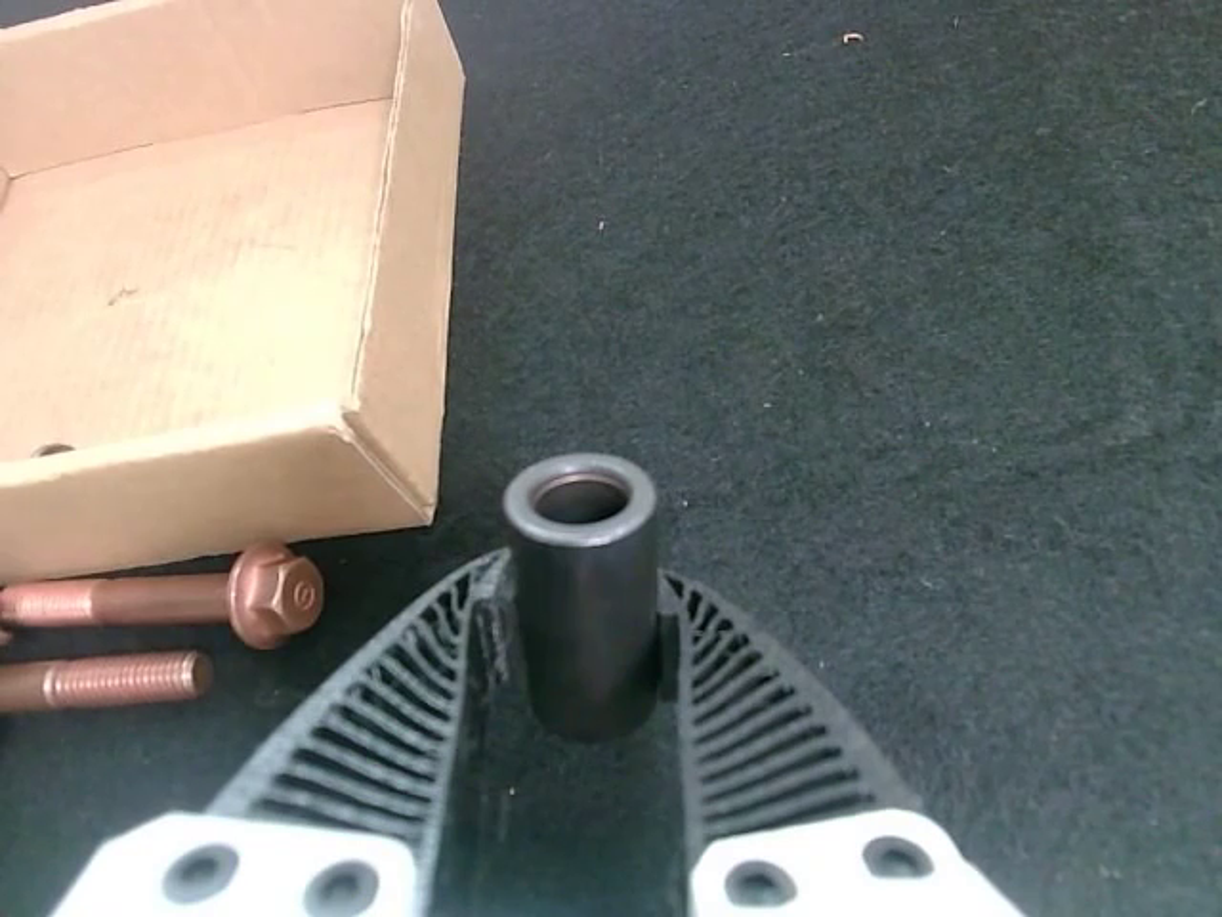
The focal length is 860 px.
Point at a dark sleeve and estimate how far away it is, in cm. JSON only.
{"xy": [577, 642], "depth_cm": 10.9}
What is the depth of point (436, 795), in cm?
8.4
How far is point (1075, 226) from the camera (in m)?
0.19
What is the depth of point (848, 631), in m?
0.15
